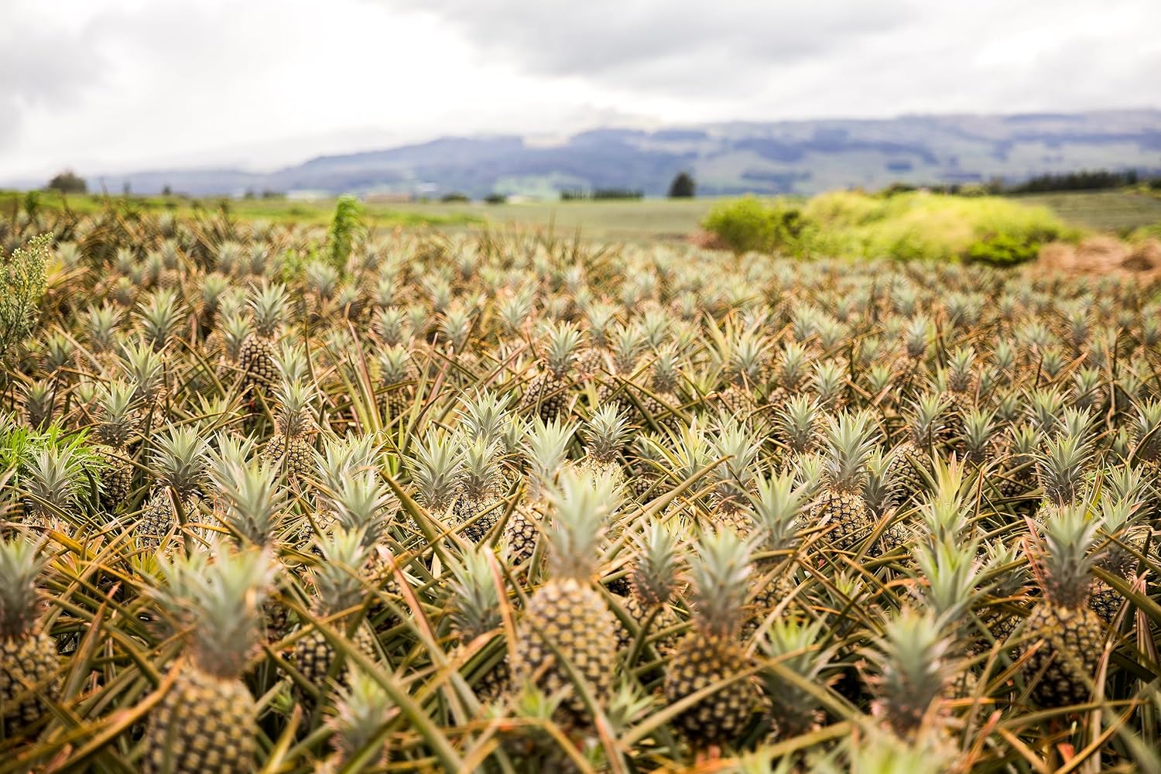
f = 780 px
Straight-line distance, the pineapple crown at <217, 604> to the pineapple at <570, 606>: 16.1 inches.
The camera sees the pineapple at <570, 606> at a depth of 37.8 inches.
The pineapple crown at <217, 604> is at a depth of 35.0 inches.
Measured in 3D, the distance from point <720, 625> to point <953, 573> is 12.2 inches.
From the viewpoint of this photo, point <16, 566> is 37.9 inches away.
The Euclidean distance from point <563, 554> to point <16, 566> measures 26.7 inches.
